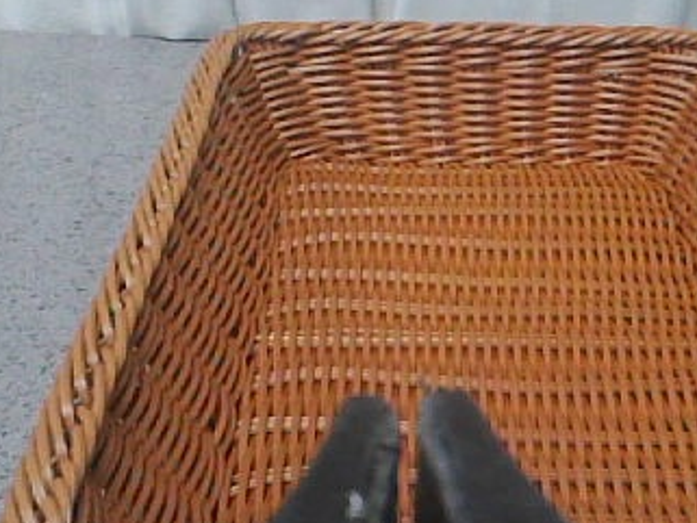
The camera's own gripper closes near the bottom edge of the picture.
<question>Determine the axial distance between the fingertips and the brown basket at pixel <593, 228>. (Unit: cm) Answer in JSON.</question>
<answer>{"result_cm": 31.4}</answer>
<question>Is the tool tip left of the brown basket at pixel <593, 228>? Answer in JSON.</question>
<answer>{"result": true}</answer>
